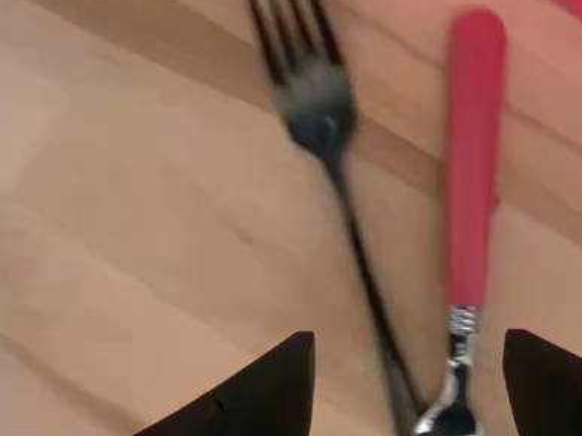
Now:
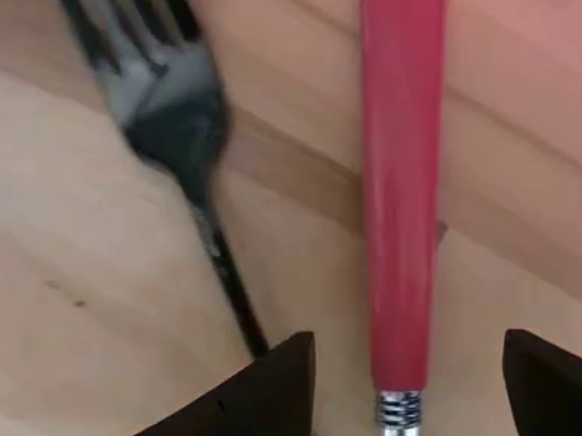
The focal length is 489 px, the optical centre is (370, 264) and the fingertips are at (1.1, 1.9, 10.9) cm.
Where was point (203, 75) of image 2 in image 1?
[339, 90]
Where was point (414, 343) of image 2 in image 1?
[476, 275]
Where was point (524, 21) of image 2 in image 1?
[560, 60]
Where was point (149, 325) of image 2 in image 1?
[294, 260]
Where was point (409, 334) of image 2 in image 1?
[473, 269]
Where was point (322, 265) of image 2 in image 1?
[415, 222]
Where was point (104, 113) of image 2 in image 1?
[275, 115]
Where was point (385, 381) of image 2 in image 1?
[455, 301]
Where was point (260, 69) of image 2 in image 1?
[380, 89]
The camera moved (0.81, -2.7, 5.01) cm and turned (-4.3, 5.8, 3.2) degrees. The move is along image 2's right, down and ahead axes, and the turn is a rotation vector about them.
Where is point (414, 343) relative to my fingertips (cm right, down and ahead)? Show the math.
In image 1: (476, 275)
Lens distortion: small
Corrected for the turn = (476, 275) rotated by (4.3, -5.8, -3.2) degrees = (425, 234)
Disparity in y = 234 - 343 = -109 px
Pixels from centre = 234 - 264 = -30 px
Depth = (focal length * move down - pixels from centre * move ahead) / disparity = (489 * (-2.7) - (-30) * 5.01) / (-109) = (-1320.3 - (-150.3)) / (-109) = -1170 / (-109) = 10.7 cm
Right of the camera = (x - centre x) * depth / focal length = (414 - 370) * 10.7 / 489 = 1.0 cm
Down from the camera = (y - centre y) * depth / focal length = (343 - 264) * 10.7 / 489 = 1.7 cm
From the fingertips = (right, down, depth) - fingertips = (1.0, 1.7, 10.7) - (1.1, 1.9, 10.9) = (-0.1, -0.2, -0.2) cm
Between the fingers? yes
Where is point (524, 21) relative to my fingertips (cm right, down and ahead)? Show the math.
In image 1: (560, 60)
Lens distortion: small, but the shift is too small to rely on once the turn is undone
Depth by eye ≈ 11.1 cm
Right of the camera = (x - centre x) * depth / focal length = (524 - 370) * 11.1 / 489 = 3.5 cm
Down from the camera = (y - centre y) * depth / focal length = (21 - 264) * 11.1 / 489 = -5.5 cm
From the fingertips = (right, down, depth) - fingertips = (3.5, -5.5, 11.1) - (1.1, 1.9, 10.9) = (2.4, -7.4, 0.2) cm
Between the fingers? no
